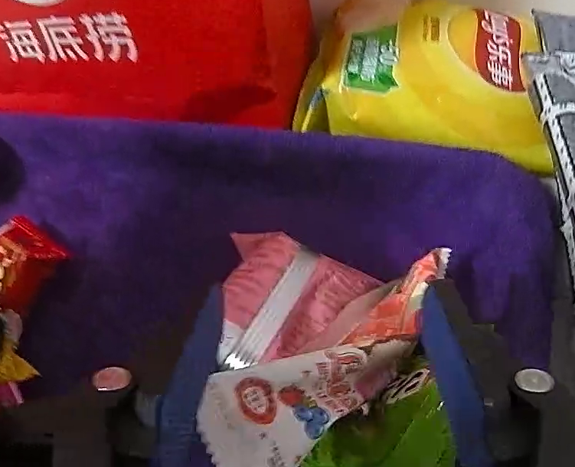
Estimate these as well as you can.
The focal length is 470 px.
the pink packet at [289, 291] camera range: 16.7 centimetres
the white-and-red packet at [268, 413] camera range: 11.8 centimetres
3D distance between the pink packet at [289, 291] and the white-and-red packet at [268, 413]: 5.7 centimetres
the spot at pixel [2, 254]-to-spot at pixel [153, 154] depth gap: 3.7 centimetres
the big yellow chips bag at [429, 76] distance from lens: 22.4 centimetres
sensor-to-spot at pixel [462, 191] distance: 20.2 centimetres
the spot at pixel [153, 154] ↔ the spot at pixel [2, 254] distance: 9.8 centimetres
the spot at pixel [118, 261] to the big yellow chips bag at [429, 76] straight line: 18.6 centimetres
